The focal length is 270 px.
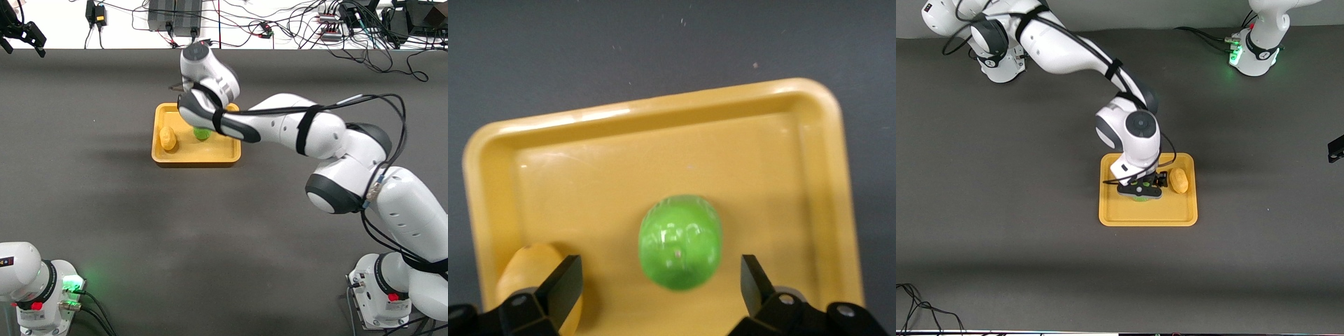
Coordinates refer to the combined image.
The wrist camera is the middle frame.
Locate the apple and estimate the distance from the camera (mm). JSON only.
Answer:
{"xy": [680, 241], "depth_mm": 198}

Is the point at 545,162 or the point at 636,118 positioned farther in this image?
the point at 545,162

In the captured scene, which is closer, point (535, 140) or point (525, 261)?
point (525, 261)

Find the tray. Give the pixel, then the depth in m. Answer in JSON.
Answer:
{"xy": [657, 104], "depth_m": 0.238}

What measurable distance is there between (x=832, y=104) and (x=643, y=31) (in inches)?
7.31

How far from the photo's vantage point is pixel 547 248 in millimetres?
247

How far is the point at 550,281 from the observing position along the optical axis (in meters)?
0.120

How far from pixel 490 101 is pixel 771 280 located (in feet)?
1.087

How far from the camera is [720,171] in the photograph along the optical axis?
26.1cm

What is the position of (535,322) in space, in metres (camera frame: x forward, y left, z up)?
(0.087, 0.045, -0.049)

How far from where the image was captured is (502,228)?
251 mm

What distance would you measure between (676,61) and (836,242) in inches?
8.72

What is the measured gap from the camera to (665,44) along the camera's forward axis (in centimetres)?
26.3

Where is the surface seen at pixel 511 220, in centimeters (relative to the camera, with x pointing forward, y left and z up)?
(26.3, 15.8, -5.0)

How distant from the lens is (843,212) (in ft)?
0.763

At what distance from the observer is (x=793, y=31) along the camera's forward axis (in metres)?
0.257

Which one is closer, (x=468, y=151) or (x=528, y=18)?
(x=468, y=151)

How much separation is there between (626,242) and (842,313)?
0.668 feet

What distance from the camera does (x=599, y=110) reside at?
24.0cm

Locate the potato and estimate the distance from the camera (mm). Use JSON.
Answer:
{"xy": [528, 272], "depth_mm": 217}
